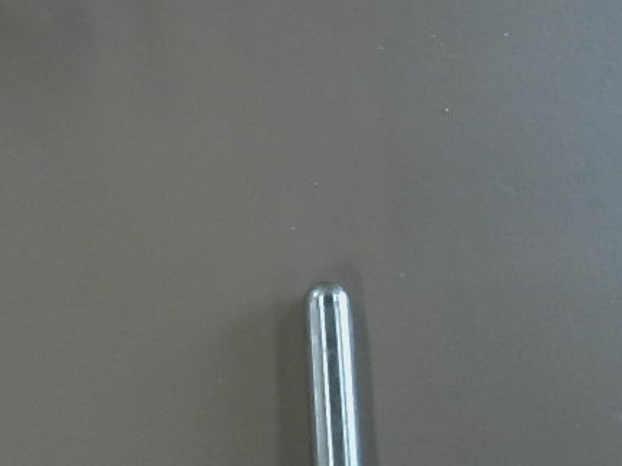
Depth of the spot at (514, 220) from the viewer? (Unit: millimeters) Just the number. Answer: 371
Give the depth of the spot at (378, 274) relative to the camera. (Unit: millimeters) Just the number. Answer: 353
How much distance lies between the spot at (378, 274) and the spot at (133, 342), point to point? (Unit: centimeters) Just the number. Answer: 12.9
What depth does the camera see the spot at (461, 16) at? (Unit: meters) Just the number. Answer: 0.381
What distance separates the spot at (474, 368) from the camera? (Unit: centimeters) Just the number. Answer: 35.6
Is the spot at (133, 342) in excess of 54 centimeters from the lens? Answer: No
